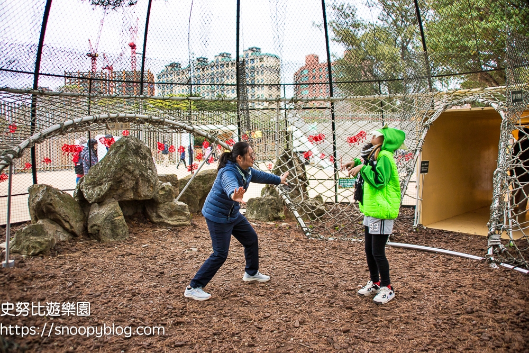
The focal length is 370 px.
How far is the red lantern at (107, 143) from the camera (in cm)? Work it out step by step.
Edges: (100, 137), (110, 147)
True span ≈ 23.5 cm
Span in the image = √((110 − 100)² + (147 − 137)²) = 14 px
Distance from the camera = focal length × true span / span in the image = 370 × 23.5 / 14 = 621.1 cm
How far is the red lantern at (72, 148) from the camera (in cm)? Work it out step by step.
Edges: (61, 147), (82, 149)
True span ≈ 33.8 cm
Span in the image = √((82 − 61)² + (149 − 147)²) = 21 px
Distance from the camera = focal length × true span / span in the image = 370 × 33.8 / 21 = 595.5 cm
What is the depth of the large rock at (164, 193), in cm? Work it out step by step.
Edges: (153, 197), (174, 197)
True span ≈ 29.8 cm
Span in the image = 174 − 153 = 21 px
Distance from the camera = focal length × true span / span in the image = 370 × 29.8 / 21 = 525.0 cm
